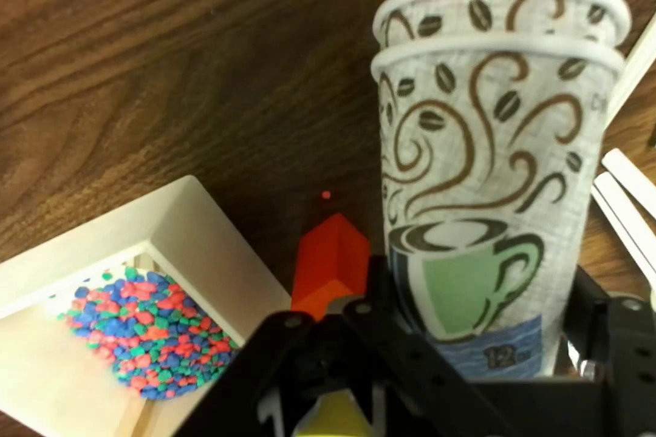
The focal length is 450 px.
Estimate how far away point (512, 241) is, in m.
0.12
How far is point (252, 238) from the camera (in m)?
0.25
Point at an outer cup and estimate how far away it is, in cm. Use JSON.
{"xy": [493, 99], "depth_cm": 11.1}
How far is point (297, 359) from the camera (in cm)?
10.5
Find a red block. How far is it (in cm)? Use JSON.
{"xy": [334, 247], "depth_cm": 21.7}
